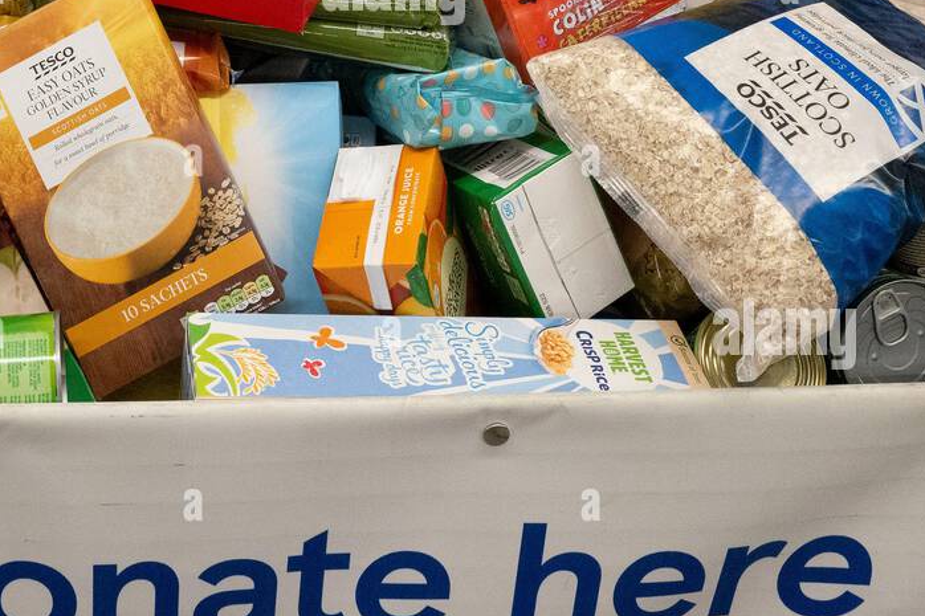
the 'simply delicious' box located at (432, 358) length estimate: 11 inches
